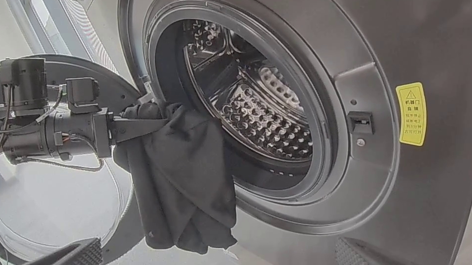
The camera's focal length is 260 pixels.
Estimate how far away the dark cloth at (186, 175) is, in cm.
34.9
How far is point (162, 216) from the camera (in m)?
0.339
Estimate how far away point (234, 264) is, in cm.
63.1
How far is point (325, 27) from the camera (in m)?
0.181
